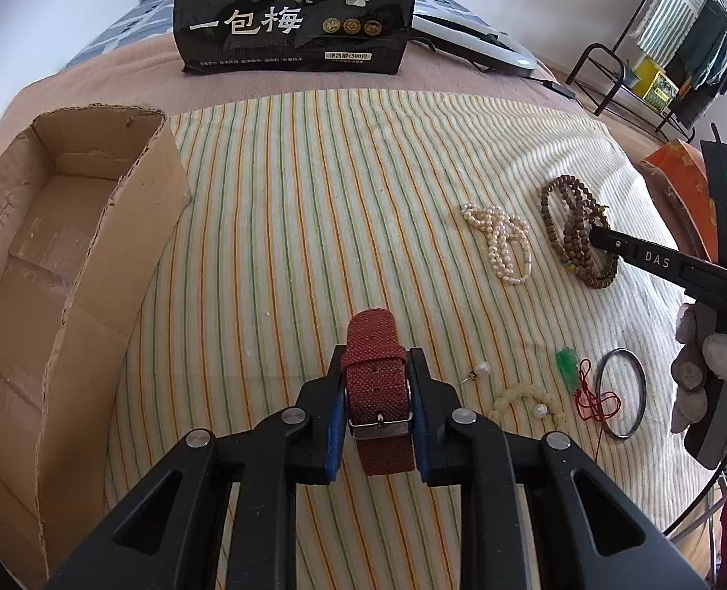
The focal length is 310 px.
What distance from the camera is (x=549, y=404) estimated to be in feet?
0.495

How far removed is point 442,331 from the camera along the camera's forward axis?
0.160m

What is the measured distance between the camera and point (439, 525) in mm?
120

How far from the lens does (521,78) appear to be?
33.8 centimetres

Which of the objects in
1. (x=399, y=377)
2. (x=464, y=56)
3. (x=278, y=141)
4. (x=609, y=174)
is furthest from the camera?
(x=464, y=56)

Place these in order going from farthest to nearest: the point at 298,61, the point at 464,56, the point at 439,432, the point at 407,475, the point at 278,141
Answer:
the point at 464,56 → the point at 298,61 → the point at 278,141 → the point at 407,475 → the point at 439,432

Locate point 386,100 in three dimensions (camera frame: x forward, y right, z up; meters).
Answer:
(0.233, 0.018, 0.167)

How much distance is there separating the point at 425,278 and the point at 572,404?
0.124 m

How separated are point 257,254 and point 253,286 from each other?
19 mm

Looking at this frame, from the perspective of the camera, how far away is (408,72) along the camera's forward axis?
274 mm

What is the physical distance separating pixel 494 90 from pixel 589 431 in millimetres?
366

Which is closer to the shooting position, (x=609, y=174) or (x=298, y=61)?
(x=298, y=61)

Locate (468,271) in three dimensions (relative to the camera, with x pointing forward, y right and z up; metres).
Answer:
(0.177, 0.062, 0.014)

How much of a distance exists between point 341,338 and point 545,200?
7.59 inches

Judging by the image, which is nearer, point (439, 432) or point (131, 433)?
point (439, 432)

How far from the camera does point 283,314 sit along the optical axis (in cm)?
14.9

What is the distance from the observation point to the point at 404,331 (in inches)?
6.16

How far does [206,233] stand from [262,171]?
5.5cm

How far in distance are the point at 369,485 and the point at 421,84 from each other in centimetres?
33.9

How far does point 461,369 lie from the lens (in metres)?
0.153

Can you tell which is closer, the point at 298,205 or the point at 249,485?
the point at 249,485

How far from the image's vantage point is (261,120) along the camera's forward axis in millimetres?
202

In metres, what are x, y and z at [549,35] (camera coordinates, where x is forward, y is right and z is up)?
(1.122, 1.096, 1.530)
